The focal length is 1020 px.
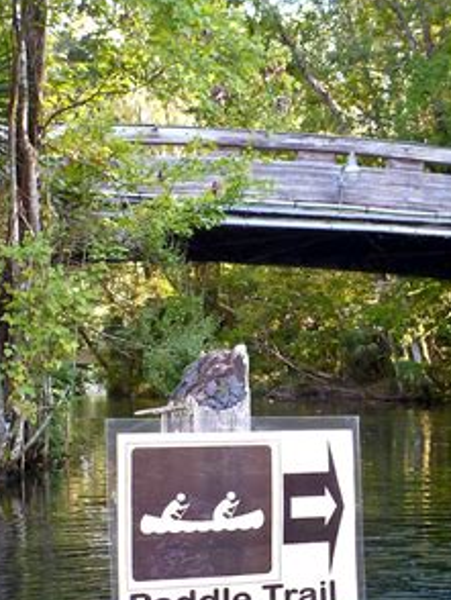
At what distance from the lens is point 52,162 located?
12679mm

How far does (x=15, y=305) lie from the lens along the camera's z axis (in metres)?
11.0

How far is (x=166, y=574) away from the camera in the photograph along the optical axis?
2429mm

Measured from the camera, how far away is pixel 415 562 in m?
8.29

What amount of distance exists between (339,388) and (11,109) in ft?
95.1

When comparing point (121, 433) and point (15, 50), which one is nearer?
point (121, 433)

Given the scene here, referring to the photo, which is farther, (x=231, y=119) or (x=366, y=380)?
(x=366, y=380)

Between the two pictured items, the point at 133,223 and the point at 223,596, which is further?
the point at 133,223

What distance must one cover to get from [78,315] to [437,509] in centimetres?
450

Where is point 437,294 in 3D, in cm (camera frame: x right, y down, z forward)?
(657, -16, 3148)

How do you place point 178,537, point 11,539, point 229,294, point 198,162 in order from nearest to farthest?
point 178,537 < point 11,539 < point 198,162 < point 229,294

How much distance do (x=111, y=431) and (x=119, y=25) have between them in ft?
32.2

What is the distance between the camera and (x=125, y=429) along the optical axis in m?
2.50

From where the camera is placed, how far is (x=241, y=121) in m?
14.2

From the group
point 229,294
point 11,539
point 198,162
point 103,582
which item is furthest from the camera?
point 229,294

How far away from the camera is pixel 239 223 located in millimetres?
17107

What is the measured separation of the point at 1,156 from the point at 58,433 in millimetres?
4630

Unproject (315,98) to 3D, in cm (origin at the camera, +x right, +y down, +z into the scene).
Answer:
(272, -601, 3127)

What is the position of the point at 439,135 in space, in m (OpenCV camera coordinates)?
(5.79, -4.42, 27.78)

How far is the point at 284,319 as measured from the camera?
128 feet

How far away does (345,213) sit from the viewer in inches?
687

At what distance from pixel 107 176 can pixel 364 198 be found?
6089mm

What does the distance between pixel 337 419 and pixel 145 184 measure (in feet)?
38.3
